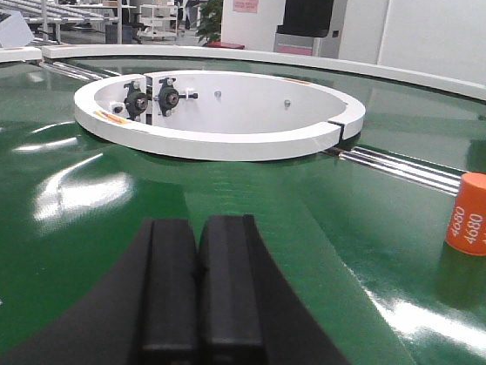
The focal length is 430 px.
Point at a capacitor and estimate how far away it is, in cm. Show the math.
Pixel: (469, 216)
Opposite edges: (465, 173), (465, 253)
Span in pixels = 253 - 173 = 80 px
Real span ≈ 8.4 cm
Distance from the camera = focal length * real span / span in pixels = 430 * 8.4 / 80 = 45.1 cm
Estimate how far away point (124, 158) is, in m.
0.640
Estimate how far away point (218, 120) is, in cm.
119.3
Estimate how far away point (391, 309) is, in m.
0.363
